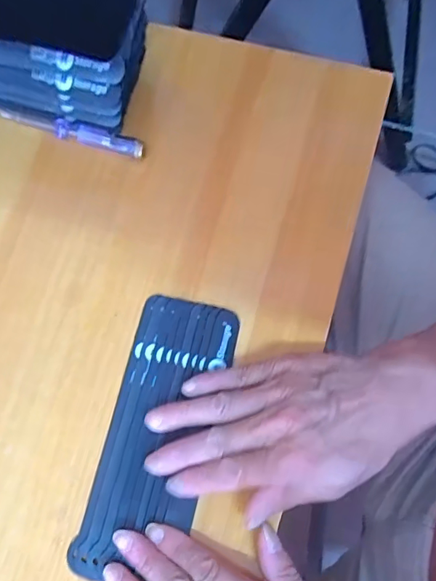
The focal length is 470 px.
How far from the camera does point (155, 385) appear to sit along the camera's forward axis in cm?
31.7

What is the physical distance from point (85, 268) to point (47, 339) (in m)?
0.06

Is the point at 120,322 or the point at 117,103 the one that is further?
the point at 117,103

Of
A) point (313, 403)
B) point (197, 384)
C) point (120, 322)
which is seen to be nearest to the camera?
point (313, 403)

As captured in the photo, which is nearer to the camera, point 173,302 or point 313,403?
point 313,403

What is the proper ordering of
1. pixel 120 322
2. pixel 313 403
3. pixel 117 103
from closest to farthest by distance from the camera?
1. pixel 313 403
2. pixel 120 322
3. pixel 117 103

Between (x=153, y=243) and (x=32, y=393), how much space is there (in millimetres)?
144

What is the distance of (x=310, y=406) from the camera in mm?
277

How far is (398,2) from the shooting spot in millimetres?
1033

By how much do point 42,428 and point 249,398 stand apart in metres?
0.15

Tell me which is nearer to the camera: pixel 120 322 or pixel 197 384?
pixel 197 384

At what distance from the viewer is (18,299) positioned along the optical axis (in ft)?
1.14

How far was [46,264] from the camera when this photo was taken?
1.183 feet

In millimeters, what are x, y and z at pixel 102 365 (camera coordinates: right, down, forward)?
(-85, 58, 331)

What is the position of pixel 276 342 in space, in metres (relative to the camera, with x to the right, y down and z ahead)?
(0.040, 0.042, 0.339)

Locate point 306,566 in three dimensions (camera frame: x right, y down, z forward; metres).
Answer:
(0.083, 0.257, 0.387)

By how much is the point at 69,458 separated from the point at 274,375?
15.3cm

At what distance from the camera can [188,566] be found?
0.827 feet

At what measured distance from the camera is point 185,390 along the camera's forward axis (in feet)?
1.00

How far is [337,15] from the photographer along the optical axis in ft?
3.25

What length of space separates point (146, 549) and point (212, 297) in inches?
7.23

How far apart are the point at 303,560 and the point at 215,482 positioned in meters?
0.20

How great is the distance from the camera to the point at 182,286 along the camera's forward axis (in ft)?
1.17
